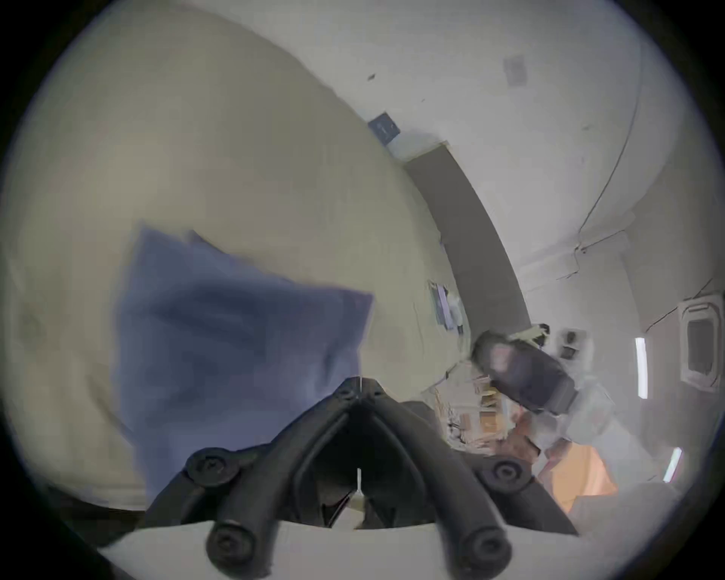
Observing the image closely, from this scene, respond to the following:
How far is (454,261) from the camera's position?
931 mm

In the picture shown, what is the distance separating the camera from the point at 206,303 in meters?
0.136

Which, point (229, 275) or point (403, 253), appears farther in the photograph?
point (403, 253)

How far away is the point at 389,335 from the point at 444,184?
1.008 m

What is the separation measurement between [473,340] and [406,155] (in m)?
1.160

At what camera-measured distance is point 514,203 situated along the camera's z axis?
1.832 m

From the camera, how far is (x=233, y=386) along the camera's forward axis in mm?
134

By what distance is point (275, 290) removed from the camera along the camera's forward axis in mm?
196

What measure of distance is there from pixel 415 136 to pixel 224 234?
1.332 metres

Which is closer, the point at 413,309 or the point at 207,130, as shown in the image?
the point at 207,130

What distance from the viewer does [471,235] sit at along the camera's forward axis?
90.7cm

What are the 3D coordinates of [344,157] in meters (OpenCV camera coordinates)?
(-0.043, -0.323, 0.454)

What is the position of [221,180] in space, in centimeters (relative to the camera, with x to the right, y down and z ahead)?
(-14.6, -11.4, 17.1)

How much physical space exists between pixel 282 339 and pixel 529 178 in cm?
236.9

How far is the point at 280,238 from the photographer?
8.81 inches

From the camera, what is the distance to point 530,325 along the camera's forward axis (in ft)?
2.363

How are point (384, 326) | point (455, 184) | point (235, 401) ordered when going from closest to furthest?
point (235, 401) < point (384, 326) < point (455, 184)

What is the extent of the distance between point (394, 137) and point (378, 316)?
3.918 feet

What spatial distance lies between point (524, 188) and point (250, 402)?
2.524 meters

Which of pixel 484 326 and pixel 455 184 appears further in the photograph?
pixel 455 184

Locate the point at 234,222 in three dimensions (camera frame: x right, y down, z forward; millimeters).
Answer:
(-124, -66, 177)

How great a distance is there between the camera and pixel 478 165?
1323 millimetres

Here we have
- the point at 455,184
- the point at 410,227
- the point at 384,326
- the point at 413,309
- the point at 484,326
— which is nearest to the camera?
the point at 384,326
